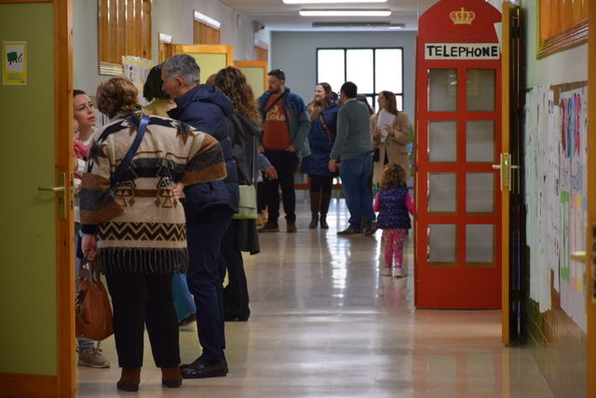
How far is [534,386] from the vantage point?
807cm

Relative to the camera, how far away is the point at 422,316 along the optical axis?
10992mm

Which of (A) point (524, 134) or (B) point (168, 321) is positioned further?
(A) point (524, 134)

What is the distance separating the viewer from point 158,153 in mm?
7373

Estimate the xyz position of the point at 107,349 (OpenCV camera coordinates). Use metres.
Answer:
(-1.00, 0.80, 9.42)

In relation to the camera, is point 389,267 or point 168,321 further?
point 389,267

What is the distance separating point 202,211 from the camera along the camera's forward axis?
800 centimetres

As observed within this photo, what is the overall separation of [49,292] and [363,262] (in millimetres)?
7818

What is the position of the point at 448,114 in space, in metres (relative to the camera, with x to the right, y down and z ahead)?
(0.94, -0.53, 11.20)

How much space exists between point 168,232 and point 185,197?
1.89 feet

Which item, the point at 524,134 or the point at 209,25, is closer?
the point at 524,134

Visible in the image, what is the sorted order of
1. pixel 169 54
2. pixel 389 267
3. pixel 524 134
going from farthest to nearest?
pixel 169 54
pixel 389 267
pixel 524 134

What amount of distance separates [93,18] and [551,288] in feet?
22.9

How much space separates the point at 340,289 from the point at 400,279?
2.95 feet

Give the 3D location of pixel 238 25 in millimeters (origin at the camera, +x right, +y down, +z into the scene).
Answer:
(-896, -2624, 27065)

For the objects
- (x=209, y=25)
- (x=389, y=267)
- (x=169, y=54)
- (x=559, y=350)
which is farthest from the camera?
(x=209, y=25)

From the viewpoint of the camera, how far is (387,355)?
30.0 feet

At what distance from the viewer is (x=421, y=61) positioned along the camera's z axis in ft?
36.7

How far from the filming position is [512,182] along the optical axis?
32.1 ft

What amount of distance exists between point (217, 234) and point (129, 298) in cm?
85

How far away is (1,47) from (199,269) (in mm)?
1403

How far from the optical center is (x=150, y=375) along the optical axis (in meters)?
8.43

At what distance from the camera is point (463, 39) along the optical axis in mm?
11049
